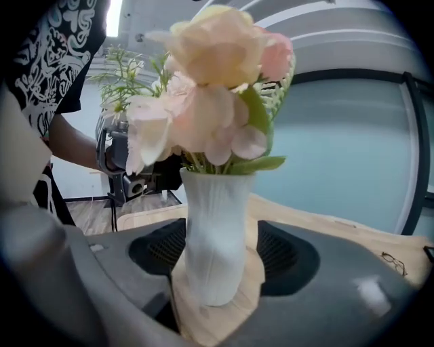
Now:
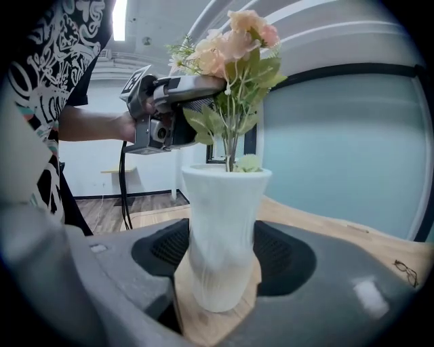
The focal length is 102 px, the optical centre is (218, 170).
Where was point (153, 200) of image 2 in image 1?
[144, 201]
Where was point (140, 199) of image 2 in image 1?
[130, 200]
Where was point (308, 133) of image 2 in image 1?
[297, 134]
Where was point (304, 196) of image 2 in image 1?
[293, 194]
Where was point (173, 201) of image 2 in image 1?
[164, 202]
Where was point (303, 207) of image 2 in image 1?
[292, 204]
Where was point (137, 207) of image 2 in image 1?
[128, 209]
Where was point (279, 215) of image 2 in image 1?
[268, 213]
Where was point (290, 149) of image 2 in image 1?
[279, 149]
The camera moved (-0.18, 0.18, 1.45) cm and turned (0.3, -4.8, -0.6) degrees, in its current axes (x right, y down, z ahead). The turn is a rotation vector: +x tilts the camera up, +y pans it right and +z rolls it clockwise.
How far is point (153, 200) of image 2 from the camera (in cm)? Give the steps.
In image 1: (144, 201)
Lens distortion: too large to triangulate
Depth ≈ 198.2 cm
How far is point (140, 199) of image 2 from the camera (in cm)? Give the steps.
In image 1: (130, 200)
Lens distortion: too large to triangulate
Depth ≈ 193.4 cm
